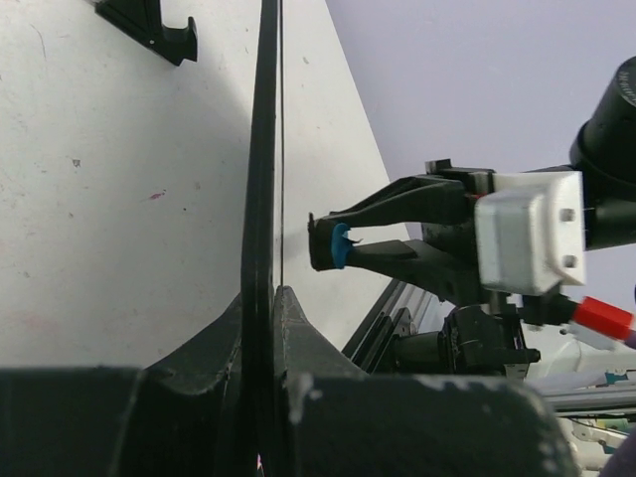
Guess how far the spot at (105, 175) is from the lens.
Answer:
approximately 0.240 m
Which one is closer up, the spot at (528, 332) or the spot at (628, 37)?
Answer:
the spot at (528, 332)
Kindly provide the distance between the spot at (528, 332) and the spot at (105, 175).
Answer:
approximately 0.431 m
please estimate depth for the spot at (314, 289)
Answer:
approximately 0.418 m
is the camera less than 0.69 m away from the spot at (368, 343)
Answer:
yes
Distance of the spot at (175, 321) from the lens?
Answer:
approximately 0.257 m
